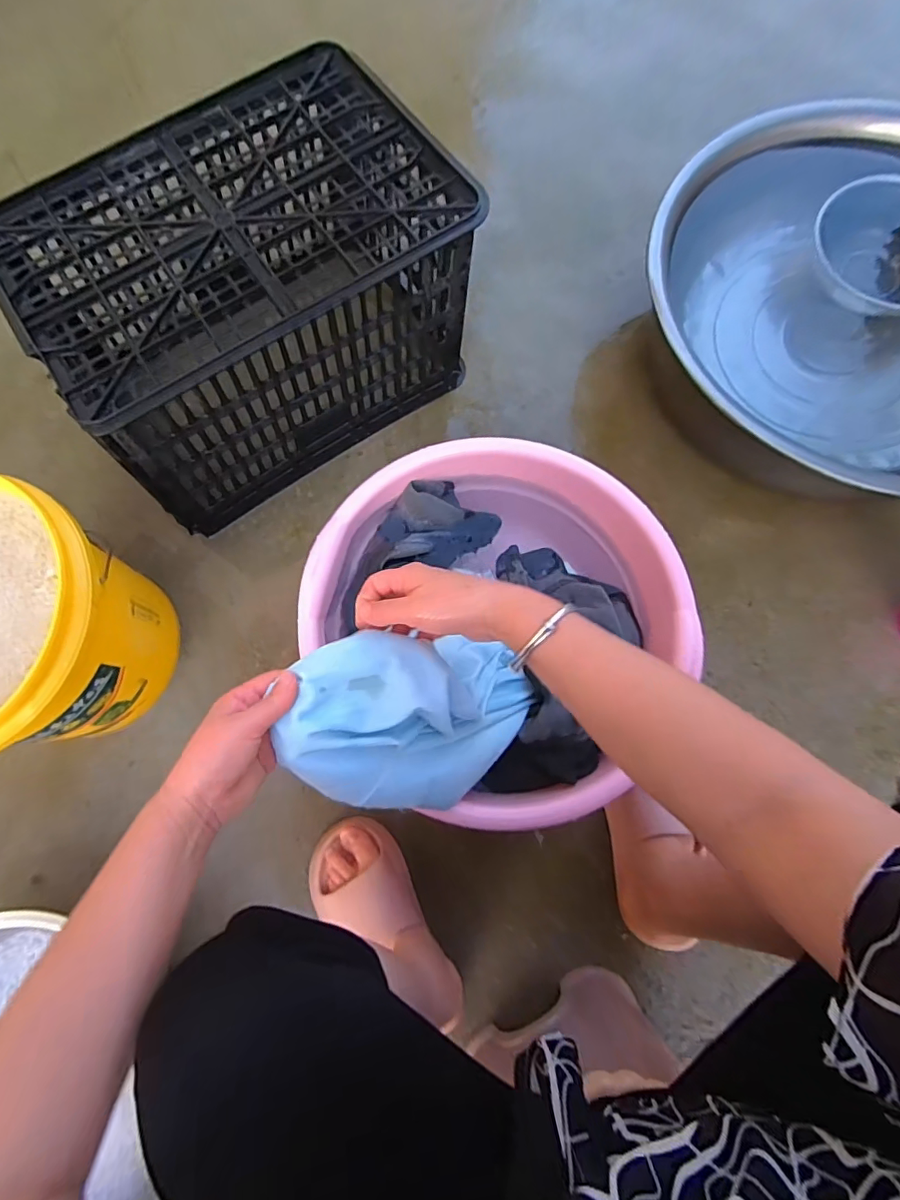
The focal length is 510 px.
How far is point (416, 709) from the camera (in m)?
0.39
